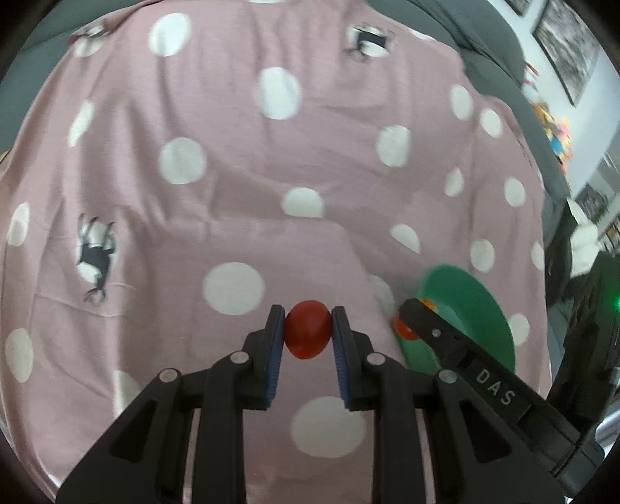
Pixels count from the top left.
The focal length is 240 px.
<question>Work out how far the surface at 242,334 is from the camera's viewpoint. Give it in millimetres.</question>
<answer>231 millimetres.</answer>
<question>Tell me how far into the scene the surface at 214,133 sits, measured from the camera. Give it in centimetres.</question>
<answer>28.3 centimetres.</answer>
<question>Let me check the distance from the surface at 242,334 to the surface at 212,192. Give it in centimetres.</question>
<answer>18.5 centimetres.</answer>
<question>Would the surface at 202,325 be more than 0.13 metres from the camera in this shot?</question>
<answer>Yes.</answer>
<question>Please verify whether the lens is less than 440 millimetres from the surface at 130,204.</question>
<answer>Yes.</answer>
